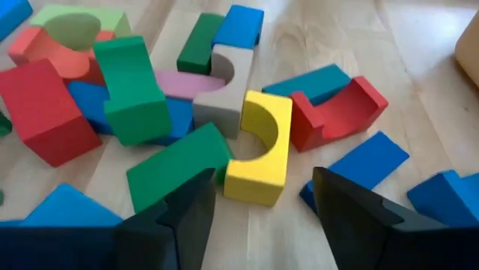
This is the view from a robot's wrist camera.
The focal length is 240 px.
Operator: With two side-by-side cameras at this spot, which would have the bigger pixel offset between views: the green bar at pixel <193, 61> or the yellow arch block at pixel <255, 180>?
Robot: the yellow arch block
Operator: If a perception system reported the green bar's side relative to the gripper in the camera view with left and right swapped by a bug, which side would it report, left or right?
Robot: right
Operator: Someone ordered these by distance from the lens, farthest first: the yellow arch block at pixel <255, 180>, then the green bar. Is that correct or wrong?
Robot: wrong
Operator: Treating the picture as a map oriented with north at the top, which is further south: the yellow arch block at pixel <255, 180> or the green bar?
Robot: the yellow arch block
